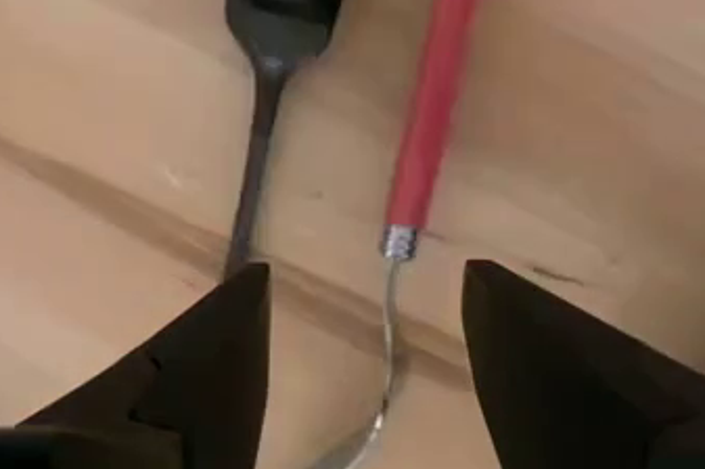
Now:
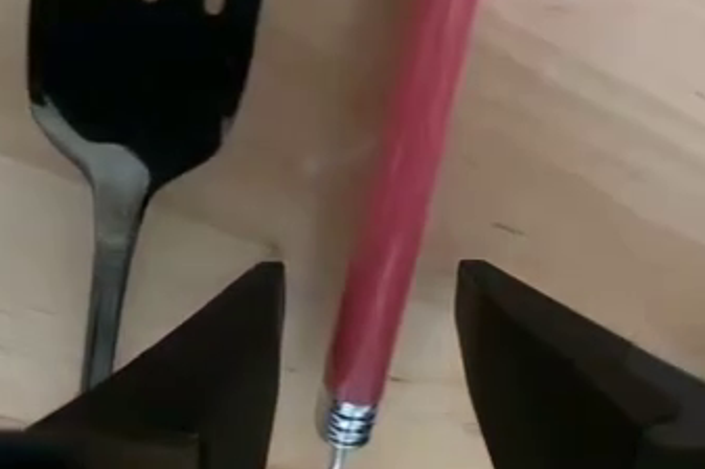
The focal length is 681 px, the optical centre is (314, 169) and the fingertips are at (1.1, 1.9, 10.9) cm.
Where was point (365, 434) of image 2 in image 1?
[412, 252]
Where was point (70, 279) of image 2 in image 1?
[237, 137]
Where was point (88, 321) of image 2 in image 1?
[246, 165]
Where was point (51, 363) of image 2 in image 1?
[224, 191]
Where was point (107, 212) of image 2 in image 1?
[262, 94]
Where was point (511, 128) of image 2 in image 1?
[534, 62]
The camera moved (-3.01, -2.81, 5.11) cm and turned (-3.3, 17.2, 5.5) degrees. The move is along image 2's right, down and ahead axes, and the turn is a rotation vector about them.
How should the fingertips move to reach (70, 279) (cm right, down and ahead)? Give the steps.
Match in image 1: (237, 137)
Lens distortion: small
Without the rotation = (237, 137) rotated by (3.3, -17.2, -5.5) degrees = (10, 112)
Parallax in y = 112 - 279 = -167 px
Pixels from centre = 112 - 169 = -57 px
Depth = (focal length × move down - pixels from centre × move ahead) / parallax = (681 × (-2.81) - (-57) × 5.11) / (-167) = (-1913.61 - (-291.27)) / (-167) = -1622.34 / (-167) = 9.7 cm
Right of the camera = (x - centre x) × depth / focal length = (70 - 314) × 9.7 / 681 = -3.5 cm
Down from the camera = (y - centre y) × depth / focal length = (279 - 169) × 9.7 / 681 = 1.6 cm
Offset = (right, down, depth) - fingertips = (-3.5, 1.6, 9.7) - (1.1, 1.9, 10.9) = (-4.6, -0.3, -1.2) cm
Between the fingers? maybe
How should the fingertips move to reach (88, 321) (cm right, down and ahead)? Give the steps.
Match in image 1: (246, 165)
Lens distortion: small
Without the rotation = (246, 165) rotated by (3.3, -17.2, -5.5) degrees = (24, 141)
Parallax in y = 141 - 321 = -180 px
Pixels from centre = 141 - 169 = -28 px
Depth = (focal length × move down - pixels from centre × move ahead) / parallax = (681 × (-2.81) - (-28) × 5.11) / (-180) = (-1913.61 - (-143.08)) / (-180) = -1770.53 / (-180) = 9.8 cm
Right of the camera = (x - centre x) × depth / focal length = (88 - 314) × 9.8 / 681 = -3.3 cm
Down from the camera = (y - centre y) × depth / focal length = (321 - 169) × 9.8 / 681 = 2.2 cm
Offset = (right, down, depth) - fingertips = (-3.3, 2.2, 9.8) - (1.1, 1.9, 10.9) = (-4.4, 0.3, -1.1) cm
Between the fingers? maybe
